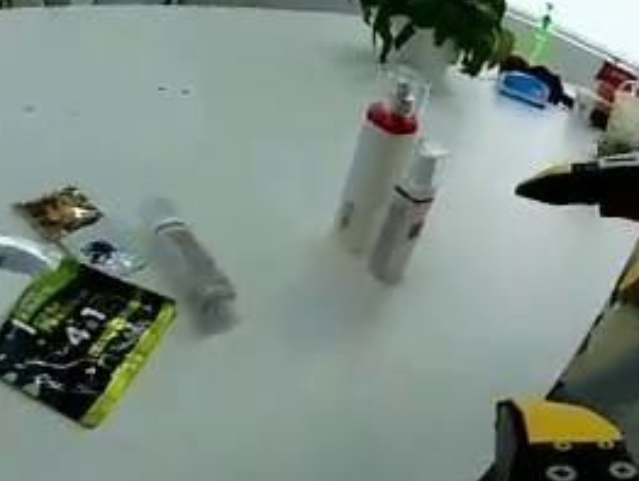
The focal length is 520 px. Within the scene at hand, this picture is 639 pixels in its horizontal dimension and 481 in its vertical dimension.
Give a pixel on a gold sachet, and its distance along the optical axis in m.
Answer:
[57, 213], 0.401 m

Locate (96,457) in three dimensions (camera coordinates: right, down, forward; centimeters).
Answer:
(-11.4, 12.3, 24.6)

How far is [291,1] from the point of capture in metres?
3.147

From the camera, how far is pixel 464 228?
585 millimetres

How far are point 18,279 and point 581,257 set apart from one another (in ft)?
2.035

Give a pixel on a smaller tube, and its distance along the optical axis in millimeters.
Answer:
(189, 260), 363 millimeters

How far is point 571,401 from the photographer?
0.377 metres

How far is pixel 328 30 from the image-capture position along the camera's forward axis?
1386 mm

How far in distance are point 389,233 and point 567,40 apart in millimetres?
2301

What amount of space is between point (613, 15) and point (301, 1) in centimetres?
197.3

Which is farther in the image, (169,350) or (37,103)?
(37,103)

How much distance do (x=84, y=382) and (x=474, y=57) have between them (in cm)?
105.8

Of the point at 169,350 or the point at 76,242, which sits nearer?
the point at 169,350

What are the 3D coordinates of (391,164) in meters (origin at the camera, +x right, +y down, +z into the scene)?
(0.062, -0.062, 0.433)

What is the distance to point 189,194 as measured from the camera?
19.22 inches

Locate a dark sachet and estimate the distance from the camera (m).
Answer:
[81, 338], 0.305 m

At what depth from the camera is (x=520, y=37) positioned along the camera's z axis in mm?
2333

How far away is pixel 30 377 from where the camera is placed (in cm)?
26.7

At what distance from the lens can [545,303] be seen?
49.8cm

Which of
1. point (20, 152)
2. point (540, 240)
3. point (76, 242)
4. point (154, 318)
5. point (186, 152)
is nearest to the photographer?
point (154, 318)
